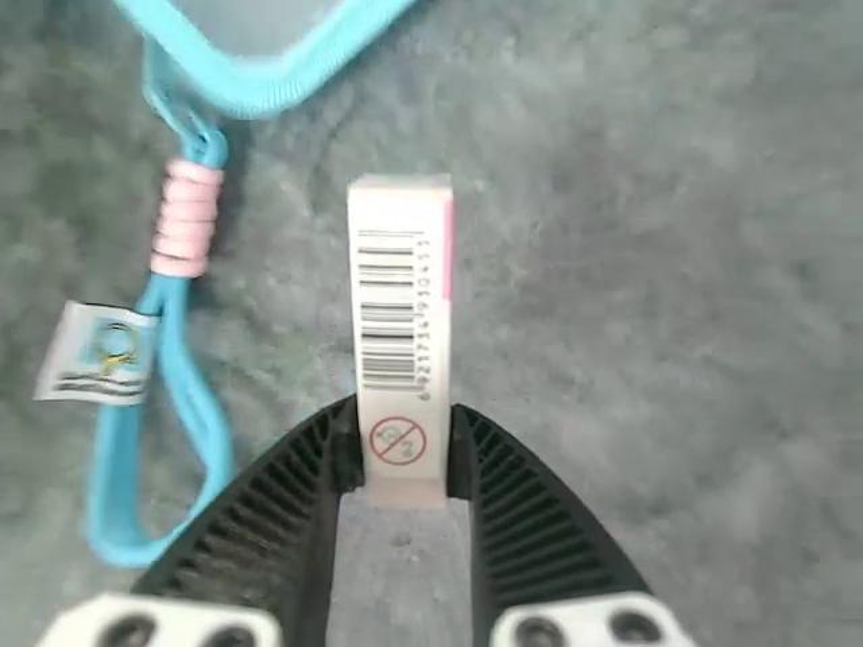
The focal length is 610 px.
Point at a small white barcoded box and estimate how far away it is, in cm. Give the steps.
Location: (398, 270)
Edges: (353, 341), (451, 341)
Size in the image = 451 − 353 = 98 px
Real size ≈ 1.8 cm
Distance = focal length × real size / size in the image = 610 × 1.8 / 98 = 11.2 cm
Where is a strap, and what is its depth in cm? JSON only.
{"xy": [119, 465], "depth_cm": 19.5}
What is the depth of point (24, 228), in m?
0.190
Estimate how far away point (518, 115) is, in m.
0.186
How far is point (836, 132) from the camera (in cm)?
18.6
